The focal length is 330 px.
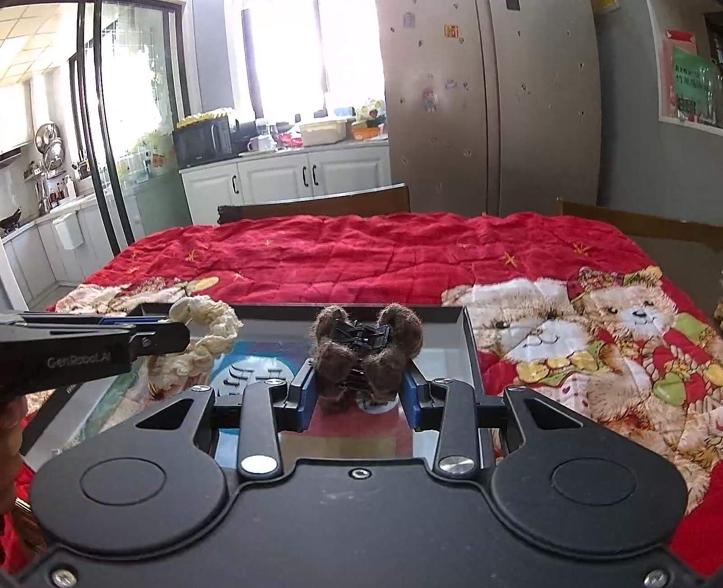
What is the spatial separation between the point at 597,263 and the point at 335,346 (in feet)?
1.28

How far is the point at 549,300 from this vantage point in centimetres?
29.9

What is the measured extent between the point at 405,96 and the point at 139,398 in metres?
1.29

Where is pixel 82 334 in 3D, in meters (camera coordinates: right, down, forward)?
(-0.112, 0.020, 0.101)

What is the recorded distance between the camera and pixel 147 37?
145.9cm

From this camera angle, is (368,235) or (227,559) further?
(368,235)

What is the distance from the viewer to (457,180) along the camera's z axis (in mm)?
1269

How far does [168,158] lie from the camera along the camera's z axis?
191.9cm

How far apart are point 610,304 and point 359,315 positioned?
26.3 centimetres

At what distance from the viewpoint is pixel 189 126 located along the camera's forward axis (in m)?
1.76

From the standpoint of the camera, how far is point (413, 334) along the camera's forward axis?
0.14 m

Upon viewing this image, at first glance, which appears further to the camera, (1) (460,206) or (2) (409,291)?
(1) (460,206)

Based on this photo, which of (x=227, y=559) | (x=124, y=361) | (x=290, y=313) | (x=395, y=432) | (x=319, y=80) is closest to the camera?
(x=227, y=559)

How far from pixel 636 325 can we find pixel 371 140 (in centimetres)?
163.7

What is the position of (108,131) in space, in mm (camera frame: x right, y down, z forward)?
(-1393, -846, 1334)

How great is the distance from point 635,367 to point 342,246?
14.76 inches

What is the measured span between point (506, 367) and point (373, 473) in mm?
219

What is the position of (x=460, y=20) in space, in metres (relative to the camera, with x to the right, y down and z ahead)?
(0.386, -1.006, 0.949)

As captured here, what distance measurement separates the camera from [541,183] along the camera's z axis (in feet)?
3.90

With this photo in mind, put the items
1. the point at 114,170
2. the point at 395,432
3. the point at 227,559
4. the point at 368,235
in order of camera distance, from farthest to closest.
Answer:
the point at 114,170 > the point at 368,235 > the point at 395,432 > the point at 227,559

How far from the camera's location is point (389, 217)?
1.788 feet

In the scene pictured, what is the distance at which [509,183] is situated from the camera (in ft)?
4.01

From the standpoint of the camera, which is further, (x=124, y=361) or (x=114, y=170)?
(x=114, y=170)
